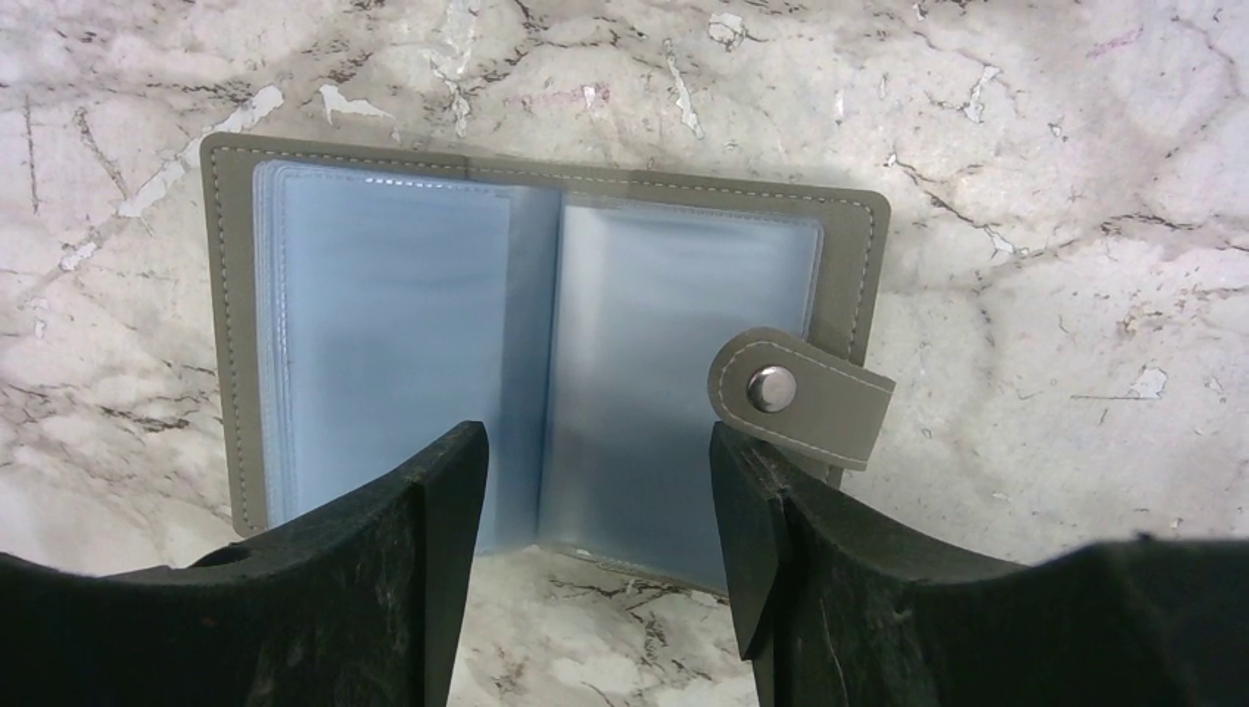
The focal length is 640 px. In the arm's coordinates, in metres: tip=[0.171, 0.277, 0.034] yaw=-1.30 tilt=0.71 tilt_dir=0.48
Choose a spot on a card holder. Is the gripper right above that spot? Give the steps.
Card holder: at (448, 287)
Spot straight below the gripper: (609, 423)
Offset right in the image: about -0.034 m
Offset up in the image: about 0.034 m
Image right, in the arm's axes = (cos(yaw), sin(yaw)) = (cos(-1.30), sin(-1.30)) = (0.267, -0.964)
Image up, in the arm's axes = (-sin(yaw), cos(yaw)) = (0.964, 0.267)
Move = offset right * image right + offset up * image up = -0.034 * (0.267, -0.964) + 0.034 * (0.964, 0.267) = (0.024, 0.042) m
New position = tip + move = (0.171, 0.277) + (0.024, 0.042) = (0.195, 0.319) m
Length of the move = sqrt(0.024^2 + 0.042^2) = 0.048 m
Lined up (within 0.02 m)? 0.048 >= 0.02, so no
